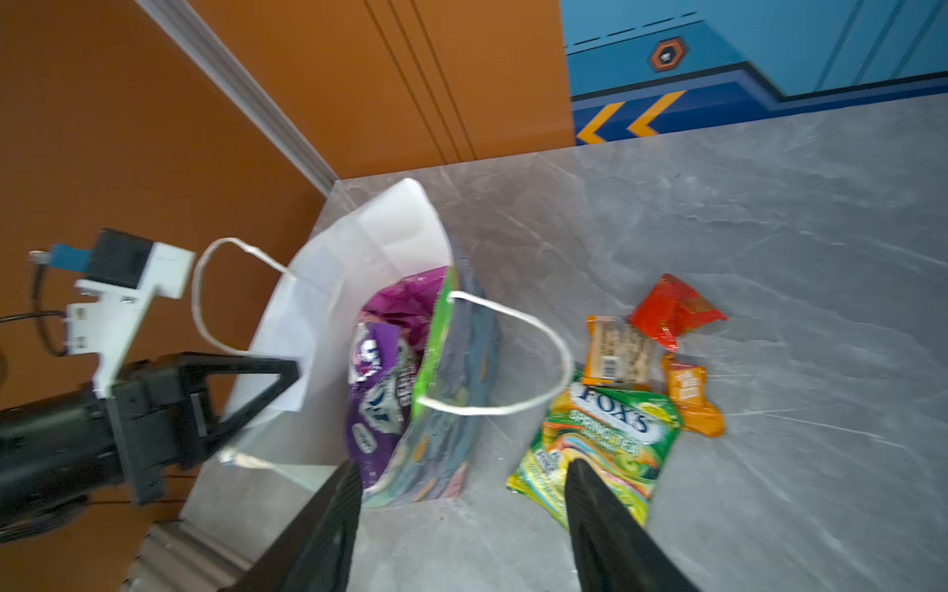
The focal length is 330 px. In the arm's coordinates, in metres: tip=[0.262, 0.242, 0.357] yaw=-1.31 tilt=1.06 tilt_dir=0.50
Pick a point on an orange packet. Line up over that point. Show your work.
Orange packet: pixel (686, 377)
Going straight down, the gripper lands at: (581, 493)
Error right in the picture ≈ 0.130 m
Error up in the picture ≈ 0.101 m
Picture right, in the arm's axes = (cos(yaw), sin(yaw)) = (cos(-1.31), sin(-1.31)) = (0.258, -0.966)
Picture up, in the arm's axes = (-sin(yaw), cos(yaw)) = (0.966, 0.258)
Move = error right · picture right + error up · picture up = 0.130 · (0.258, -0.966) + 0.101 · (0.966, 0.258) = (0.131, -0.100) m
Target = tip + move = (0.262, 0.242) + (0.131, -0.100) = (0.393, 0.142) m
Length of the move = √(0.131² + (-0.100)²) = 0.165 m
Lined up to begin with (within 0.02 m)? 0.165 ≥ 0.02, so no
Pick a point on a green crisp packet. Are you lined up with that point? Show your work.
Green crisp packet: pixel (613, 428)
Going straight down, the gripper lands at: (581, 493)
Error right in the picture ≈ 0.046 m
Error up in the picture ≈ 0.056 m
Picture right, in the arm's axes = (cos(yaw), sin(yaw)) = (cos(-1.31), sin(-1.31)) = (0.258, -0.966)
Picture up, in the arm's axes = (-sin(yaw), cos(yaw)) = (0.966, 0.258)
Move = error right · picture right + error up · picture up = 0.046 · (0.258, -0.966) + 0.056 · (0.966, 0.258) = (0.066, -0.030) m
Target = tip + move = (0.262, 0.242) + (0.066, -0.030) = (0.328, 0.212) m
Length of the move = √(0.066² + (-0.030)²) = 0.072 m
Lined up (within 0.02 m)? 0.072 ≥ 0.02, so no
